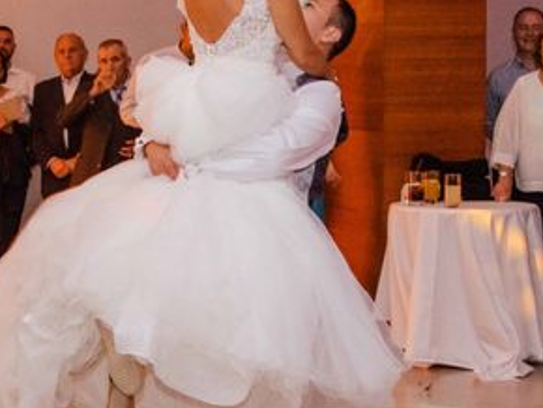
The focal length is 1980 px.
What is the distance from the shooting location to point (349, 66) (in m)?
9.51

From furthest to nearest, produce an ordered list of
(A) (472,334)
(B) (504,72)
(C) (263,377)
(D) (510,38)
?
(D) (510,38)
(B) (504,72)
(A) (472,334)
(C) (263,377)

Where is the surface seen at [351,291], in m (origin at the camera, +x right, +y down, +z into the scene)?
(0.19, 0.21, 4.73)

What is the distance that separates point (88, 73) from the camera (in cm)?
1059

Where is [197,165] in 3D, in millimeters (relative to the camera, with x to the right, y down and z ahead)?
(-177, -92, 4733)

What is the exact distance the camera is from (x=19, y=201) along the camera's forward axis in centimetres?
1115

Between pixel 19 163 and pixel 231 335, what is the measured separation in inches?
267

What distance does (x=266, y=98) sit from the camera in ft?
15.6

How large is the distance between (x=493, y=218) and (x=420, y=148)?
1.00m

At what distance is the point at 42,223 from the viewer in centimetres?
472

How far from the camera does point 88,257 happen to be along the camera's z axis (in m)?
4.55

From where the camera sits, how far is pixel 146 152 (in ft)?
15.8

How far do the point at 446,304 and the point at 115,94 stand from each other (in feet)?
7.31

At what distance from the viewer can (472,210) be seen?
8.26 m

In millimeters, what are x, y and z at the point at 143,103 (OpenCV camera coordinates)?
(-318, -249, 4926)

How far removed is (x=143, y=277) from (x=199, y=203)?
0.83 feet

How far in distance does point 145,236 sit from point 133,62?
7.63 m

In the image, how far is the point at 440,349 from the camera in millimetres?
8370

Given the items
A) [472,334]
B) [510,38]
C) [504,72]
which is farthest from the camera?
[510,38]

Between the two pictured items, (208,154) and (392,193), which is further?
(392,193)

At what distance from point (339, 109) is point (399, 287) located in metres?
3.53

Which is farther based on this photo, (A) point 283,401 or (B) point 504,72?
(B) point 504,72

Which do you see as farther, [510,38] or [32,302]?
[510,38]
